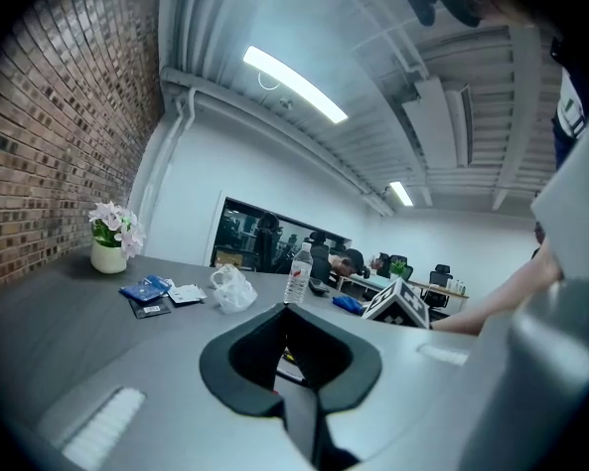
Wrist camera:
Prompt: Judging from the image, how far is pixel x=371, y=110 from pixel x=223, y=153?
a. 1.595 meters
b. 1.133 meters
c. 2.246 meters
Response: c.

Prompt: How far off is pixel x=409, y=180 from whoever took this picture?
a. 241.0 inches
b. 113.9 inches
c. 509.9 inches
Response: b.

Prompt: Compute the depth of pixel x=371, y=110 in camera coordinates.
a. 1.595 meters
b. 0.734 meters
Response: a.

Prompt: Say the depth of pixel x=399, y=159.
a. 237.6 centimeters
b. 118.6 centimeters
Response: a.

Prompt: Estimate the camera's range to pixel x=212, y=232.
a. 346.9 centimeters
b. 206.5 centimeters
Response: b.

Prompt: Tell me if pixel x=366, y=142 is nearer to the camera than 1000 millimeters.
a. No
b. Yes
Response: a.

